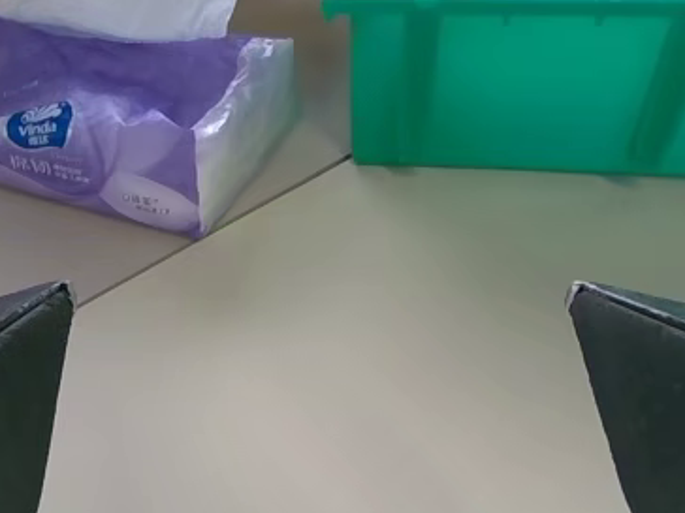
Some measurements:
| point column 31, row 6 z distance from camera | 27.7 centimeters. |
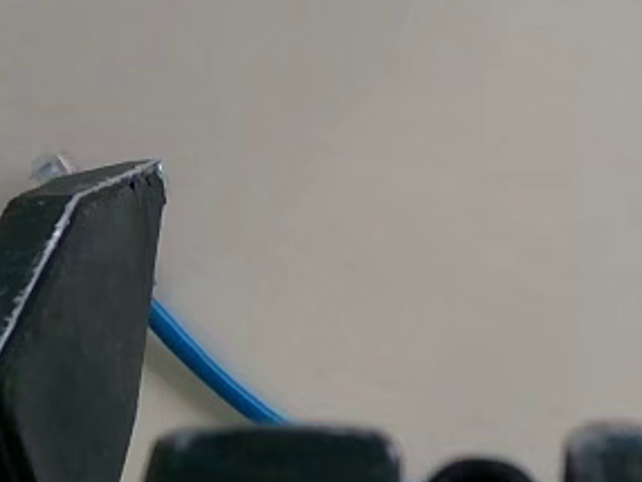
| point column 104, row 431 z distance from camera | 8.0 centimeters. |
